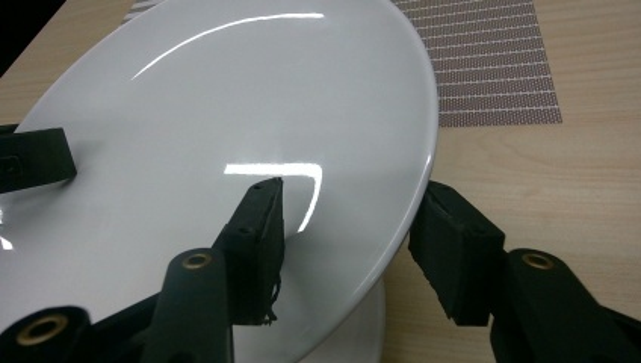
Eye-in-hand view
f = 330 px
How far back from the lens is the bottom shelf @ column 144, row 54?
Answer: I can't find the bottom shelf in this picture.
